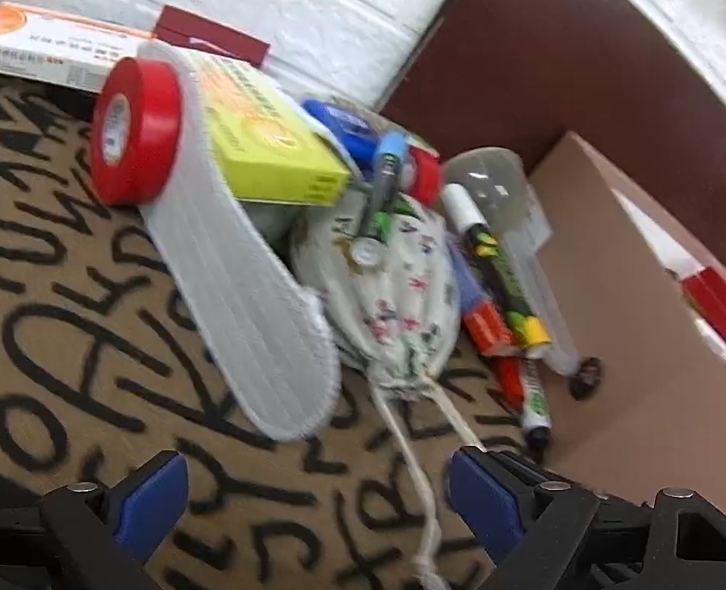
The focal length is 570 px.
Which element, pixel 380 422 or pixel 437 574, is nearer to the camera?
pixel 437 574

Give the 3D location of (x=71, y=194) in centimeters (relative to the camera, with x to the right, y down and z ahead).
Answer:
(-13.7, -4.9, 24.1)

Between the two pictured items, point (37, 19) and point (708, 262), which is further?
point (708, 262)

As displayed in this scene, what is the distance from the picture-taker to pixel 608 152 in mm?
451

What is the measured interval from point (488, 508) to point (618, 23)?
16.37 inches

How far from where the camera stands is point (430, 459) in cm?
25.6

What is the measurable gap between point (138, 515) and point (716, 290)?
53.1 cm

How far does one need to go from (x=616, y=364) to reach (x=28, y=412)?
279 mm

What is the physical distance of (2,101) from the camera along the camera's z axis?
0.856ft

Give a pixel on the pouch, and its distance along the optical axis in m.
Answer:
(387, 286), 0.253 m

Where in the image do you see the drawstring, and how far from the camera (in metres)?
(429,506), 0.235 metres

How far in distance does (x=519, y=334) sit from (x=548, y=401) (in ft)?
0.171

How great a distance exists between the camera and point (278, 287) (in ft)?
0.601

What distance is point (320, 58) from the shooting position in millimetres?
417

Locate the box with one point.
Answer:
(671, 340)

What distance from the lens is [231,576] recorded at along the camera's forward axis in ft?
0.537

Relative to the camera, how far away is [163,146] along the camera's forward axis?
0.743ft

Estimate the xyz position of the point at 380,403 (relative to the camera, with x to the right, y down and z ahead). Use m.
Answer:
(0.008, 0.049, 0.255)

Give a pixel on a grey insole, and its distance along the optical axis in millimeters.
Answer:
[239, 257], 199 millimeters

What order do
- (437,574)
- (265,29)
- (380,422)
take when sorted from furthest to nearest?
1. (265,29)
2. (380,422)
3. (437,574)

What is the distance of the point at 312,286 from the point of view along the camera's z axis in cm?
26.1
